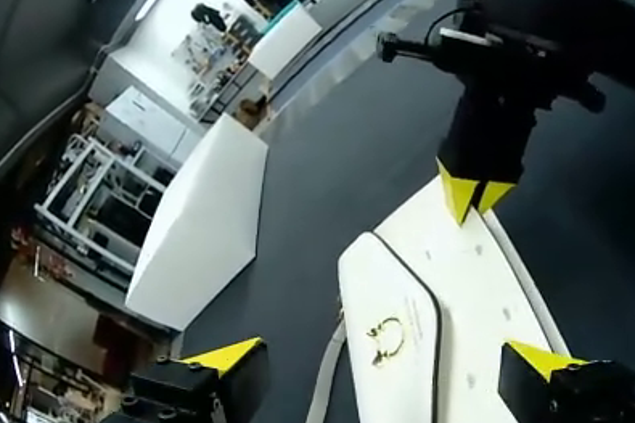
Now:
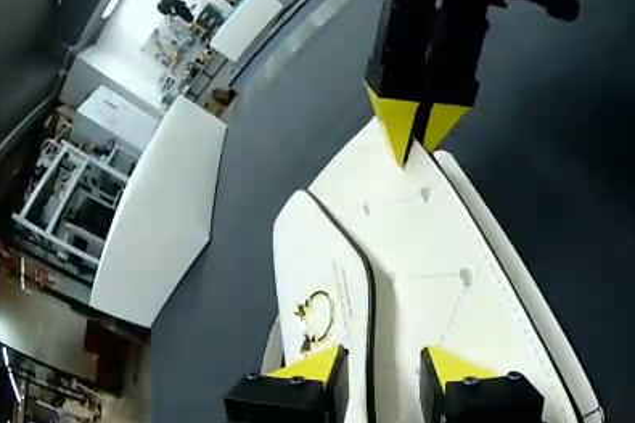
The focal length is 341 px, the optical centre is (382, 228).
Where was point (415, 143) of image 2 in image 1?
[472, 209]
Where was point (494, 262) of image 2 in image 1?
[528, 306]
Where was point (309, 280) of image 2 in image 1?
[381, 308]
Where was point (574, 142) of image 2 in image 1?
[592, 206]
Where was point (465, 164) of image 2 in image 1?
[505, 224]
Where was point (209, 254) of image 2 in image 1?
[255, 270]
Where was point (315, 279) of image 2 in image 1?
[388, 307]
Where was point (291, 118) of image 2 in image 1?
[339, 150]
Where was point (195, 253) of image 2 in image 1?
[239, 267]
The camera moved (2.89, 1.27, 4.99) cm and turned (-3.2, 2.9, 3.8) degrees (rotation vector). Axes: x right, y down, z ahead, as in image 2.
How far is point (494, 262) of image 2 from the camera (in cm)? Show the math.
Match in image 1: (528, 306)
Lens distortion: too large to triangulate
Depth by eye ≈ 11.8 cm
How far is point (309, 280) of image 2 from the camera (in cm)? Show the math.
Match in image 1: (381, 308)
Lens distortion: small
Corrected for the turn = (381, 308) rotated by (3.2, -2.9, -3.8) degrees = (368, 289)
Parallax in x = 368 − 309 = 59 px
Pixels from centre = 368 − 382 = -14 px
Depth = (focal length × move right − pixels from centre × move ahead) / parallax = (341 × 2.89 − (-14) × 4.99) / 59 = (985.49 − (-69.86)) / 59 = 1055.35 / 59 = 17.9 cm
